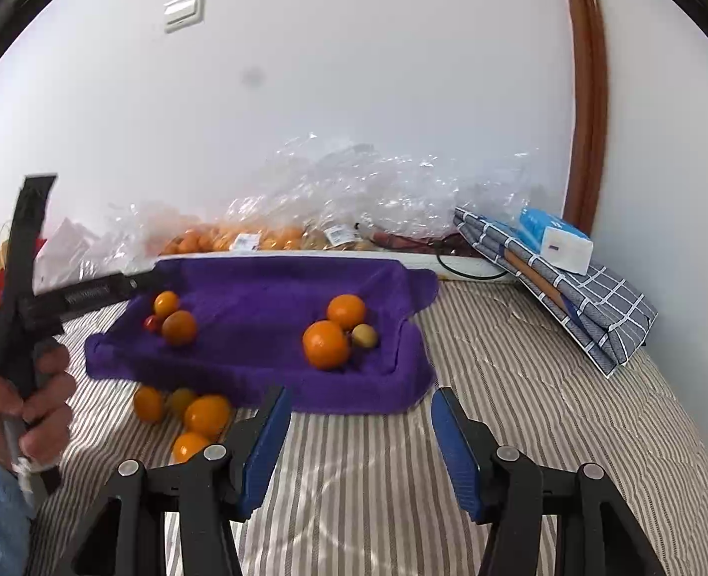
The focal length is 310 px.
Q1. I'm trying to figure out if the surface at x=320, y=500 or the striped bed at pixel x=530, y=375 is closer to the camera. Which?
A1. surface at x=320, y=500

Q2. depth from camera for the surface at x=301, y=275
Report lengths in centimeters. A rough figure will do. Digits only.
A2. 40

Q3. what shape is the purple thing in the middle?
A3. It's roughly rectangular and shallow, with raised edges like a tray.

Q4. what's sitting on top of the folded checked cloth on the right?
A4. a blue and white packet

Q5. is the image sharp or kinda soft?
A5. It's a bit soft, with fine detail smeared, but the main objects are still clear.

